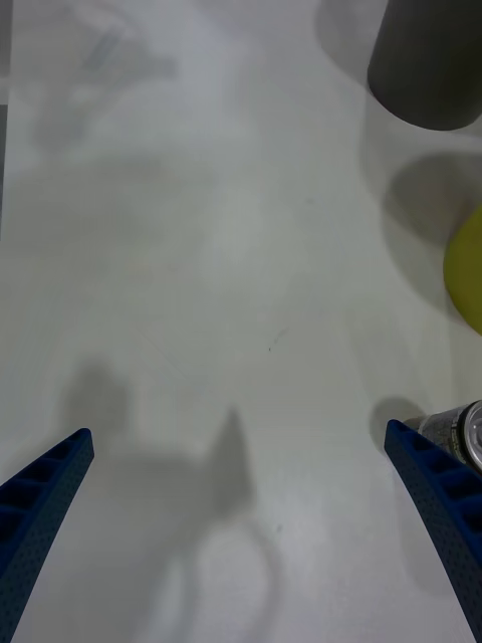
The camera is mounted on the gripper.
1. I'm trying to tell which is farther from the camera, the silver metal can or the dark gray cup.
The dark gray cup.
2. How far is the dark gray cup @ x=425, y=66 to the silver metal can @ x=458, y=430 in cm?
38.0 cm.
